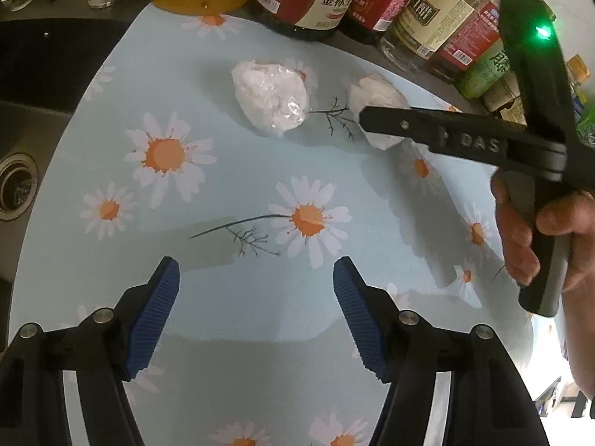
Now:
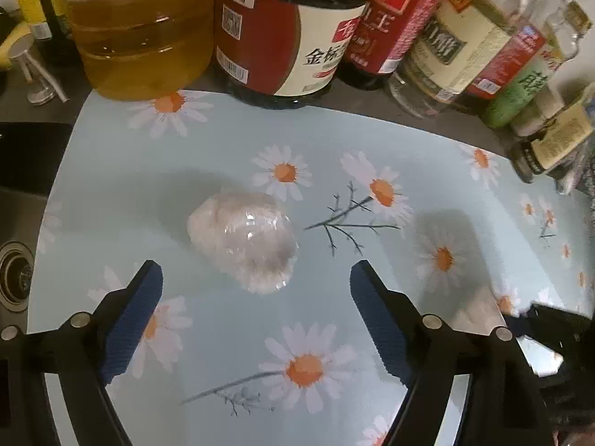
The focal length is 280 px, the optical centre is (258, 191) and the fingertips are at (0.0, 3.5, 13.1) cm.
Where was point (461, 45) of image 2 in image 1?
[436, 11]
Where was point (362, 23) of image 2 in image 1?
out of view
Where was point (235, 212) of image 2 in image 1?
[271, 65]
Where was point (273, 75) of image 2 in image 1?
[297, 8]
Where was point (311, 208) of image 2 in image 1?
[316, 101]
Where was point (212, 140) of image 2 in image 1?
[245, 46]
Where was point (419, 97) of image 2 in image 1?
[405, 57]
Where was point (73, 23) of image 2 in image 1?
out of view
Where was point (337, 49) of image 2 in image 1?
out of view
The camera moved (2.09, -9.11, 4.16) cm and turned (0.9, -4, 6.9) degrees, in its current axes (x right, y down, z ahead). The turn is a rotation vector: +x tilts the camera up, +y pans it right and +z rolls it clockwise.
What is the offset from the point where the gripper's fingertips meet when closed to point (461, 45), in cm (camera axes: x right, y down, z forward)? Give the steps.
In image 1: (436, 11)
Lens distortion: too large to triangulate
Depth ≈ 14.1 cm
Right of the camera ≈ 14.7 cm
Down from the camera ≈ -10.5 cm
Offset = (right, down, depth) - fingertips = (14.7, -10.5, 14.1) - (0.0, 3.5, 13.1) = (14.7, -14.0, 1.0) cm
If I closed now, would that point be between the fingertips? no
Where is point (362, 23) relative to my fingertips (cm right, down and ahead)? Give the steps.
In image 1: out of view, so can't triangulate
Depth ≈ 17.2 cm
Right of the camera ≈ 7.8 cm
Down from the camera ≈ -12.6 cm
Offset = (right, down, depth) - fingertips = (7.8, -12.6, 17.2) - (0.0, 3.5, 13.1) = (7.8, -16.1, 4.1) cm
If I closed now, would that point be between the fingertips? no
